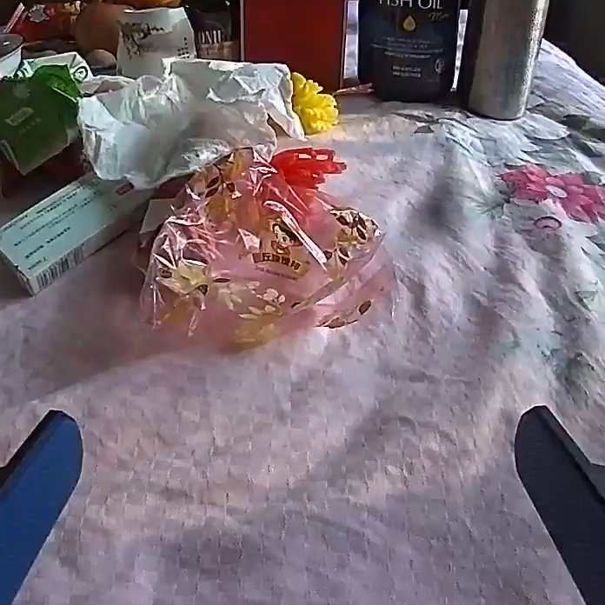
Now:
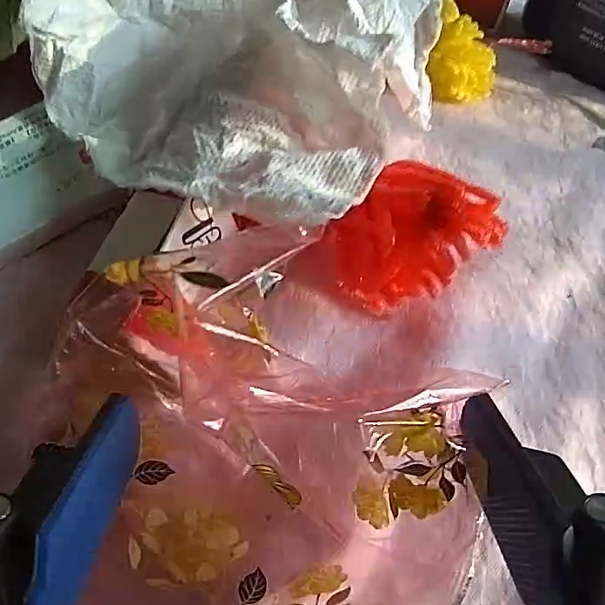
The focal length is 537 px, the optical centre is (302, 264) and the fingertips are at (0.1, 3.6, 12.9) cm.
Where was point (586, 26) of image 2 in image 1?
[395, 65]
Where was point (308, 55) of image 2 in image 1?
[227, 110]
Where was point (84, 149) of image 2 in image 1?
[124, 182]
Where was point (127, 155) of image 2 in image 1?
[148, 180]
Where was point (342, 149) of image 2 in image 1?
[254, 146]
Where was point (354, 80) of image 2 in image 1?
[252, 116]
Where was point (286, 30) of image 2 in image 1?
[213, 103]
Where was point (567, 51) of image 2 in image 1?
[388, 86]
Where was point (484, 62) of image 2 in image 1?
[328, 103]
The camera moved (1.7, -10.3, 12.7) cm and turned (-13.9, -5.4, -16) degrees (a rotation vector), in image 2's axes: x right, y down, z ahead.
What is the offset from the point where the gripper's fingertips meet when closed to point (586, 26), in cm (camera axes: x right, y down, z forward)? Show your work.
Match in image 1: (395, 65)
Lens distortion: too large to triangulate
Depth by eye ~ 25.2 cm
Right of the camera ~ 16.1 cm
Down from the camera ~ -13.5 cm
From the fingertips = (right, down, depth) - fingertips = (16.1, -13.5, 25.2) - (0.1, 3.6, 12.9) = (16.0, -17.1, 12.3) cm
If I closed now, would that point be between the fingertips? no
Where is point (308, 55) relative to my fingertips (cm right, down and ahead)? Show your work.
Match in image 1: (227, 110)
Lens distortion: small
Corrected for the turn = (227, 110) rotated by (13.9, 5.4, 16) degrees = (342, -52)
Parallax in y = -52 - 55 = -107 px
Pixels from centre = -52 - 264 = -316 px
Depth = (focal length * move down - pixels from centre * move ahead) / parallax = (537 * (-10.3) - (-316) * 12.7) / (-107) = (-5531.1 - (-4013.2)) / (-107) = -1517.9 / (-107) = 14.2 cm
Right of the camera ~ 0.2 cm
Down from the camera ~ -5.8 cm
From the fingertips = (right, down, depth) - fingertips = (0.2, -5.8, 14.2) - (0.1, 3.6, 12.9) = (0.1, -9.4, 1.3) cm
If I closed now, would that point be between the fingertips? no
